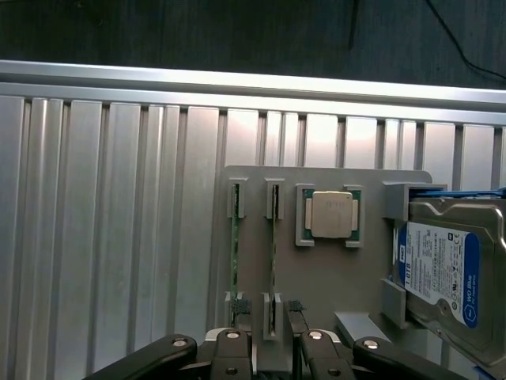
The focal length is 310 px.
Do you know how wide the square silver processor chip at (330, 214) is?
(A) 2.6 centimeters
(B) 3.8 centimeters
B
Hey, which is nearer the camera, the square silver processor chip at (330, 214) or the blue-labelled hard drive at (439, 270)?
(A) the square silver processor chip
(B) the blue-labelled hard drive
B
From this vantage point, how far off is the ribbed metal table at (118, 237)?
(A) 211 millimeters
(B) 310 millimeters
B
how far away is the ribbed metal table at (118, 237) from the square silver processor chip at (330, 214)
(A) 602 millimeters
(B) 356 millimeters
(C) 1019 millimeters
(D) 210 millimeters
D
